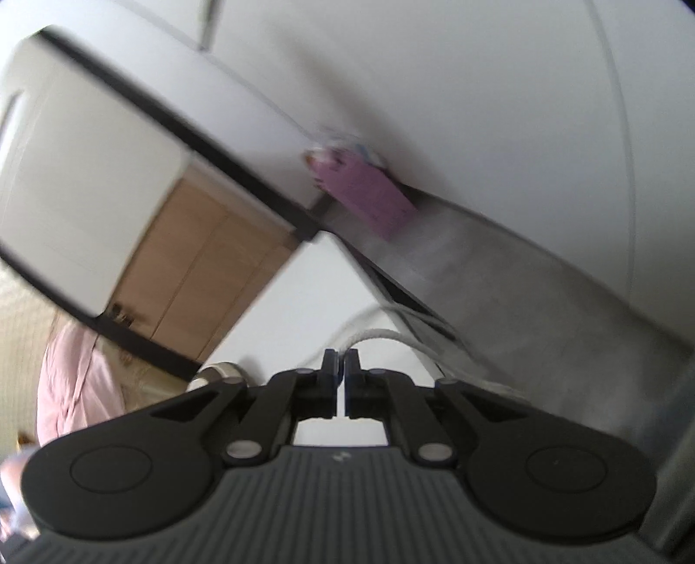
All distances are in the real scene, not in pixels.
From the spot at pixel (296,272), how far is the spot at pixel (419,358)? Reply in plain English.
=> Looks like 221 mm.
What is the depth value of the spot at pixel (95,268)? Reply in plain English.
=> Its depth is about 358 mm.
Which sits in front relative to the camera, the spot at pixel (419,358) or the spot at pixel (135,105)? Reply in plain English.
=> It looks like the spot at pixel (419,358) is nearer.
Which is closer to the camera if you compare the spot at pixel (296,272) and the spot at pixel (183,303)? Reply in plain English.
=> Closer: the spot at pixel (296,272)
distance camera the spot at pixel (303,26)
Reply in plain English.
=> Roughly 371 mm.
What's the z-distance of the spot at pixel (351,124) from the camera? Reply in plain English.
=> The depth is 688 mm.
